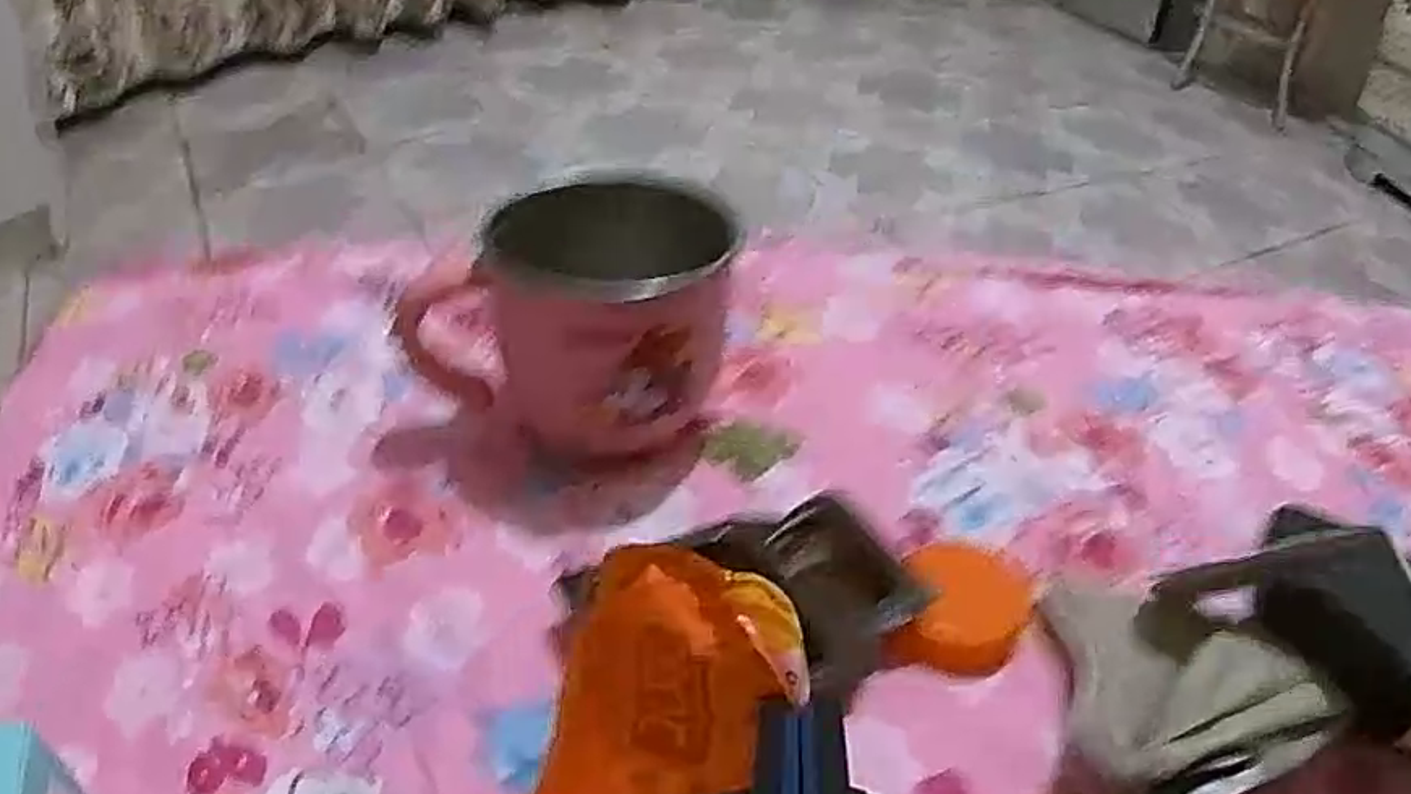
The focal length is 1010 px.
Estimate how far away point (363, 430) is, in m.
0.311
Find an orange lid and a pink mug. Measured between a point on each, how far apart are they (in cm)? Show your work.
Orange lid: at (967, 616), depth: about 26.8 cm
Pink mug: at (590, 331), depth: about 26.8 cm
Offset across the image: about 12.8 cm
Depth offset = 26.8 - 26.8 = 0.0 cm
Total distance = sqrt(offset across the image^2 + depth offset^2) = sqrt(12.8^2 + 0.0^2) = 12.8 cm
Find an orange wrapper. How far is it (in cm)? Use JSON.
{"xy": [634, 726], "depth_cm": 13.1}
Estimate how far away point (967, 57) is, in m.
2.175
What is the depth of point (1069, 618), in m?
0.266
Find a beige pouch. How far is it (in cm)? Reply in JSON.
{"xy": [1186, 695], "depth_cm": 22.9}
